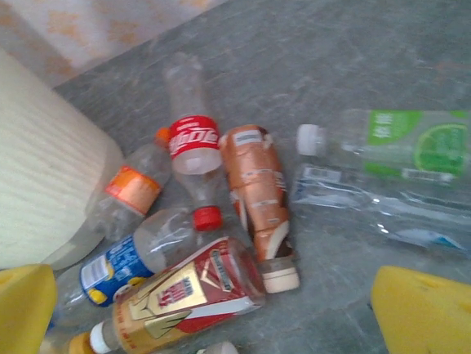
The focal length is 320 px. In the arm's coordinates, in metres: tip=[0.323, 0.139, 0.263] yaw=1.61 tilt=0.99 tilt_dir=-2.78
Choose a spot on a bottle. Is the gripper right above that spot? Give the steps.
Bottle: at (194, 148)
Spot straight below the gripper: (329, 305)
Offset right in the image ~ -0.112 m
Offset up in the image ~ 0.160 m
Image right, in the arm's axes = (cos(yaw), sin(yaw)) = (cos(1.61), sin(1.61)) = (-0.039, 0.999)
Image up, in the arm's axes = (-sin(yaw), cos(yaw)) = (-0.999, -0.039)
Move = offset right * image right + offset up * image up = -0.112 * (-0.039, 0.999) + 0.160 * (-0.999, -0.039) = (-0.155, -0.118) m
Goal = tip + move = (0.323, 0.139) + (-0.155, -0.118) = (0.168, 0.021) m
Length of the move = sqrt((-0.155)**2 + (-0.118)**2) = 0.195 m
Lined up (within 0.02 m)? 0.195 >= 0.02, so no
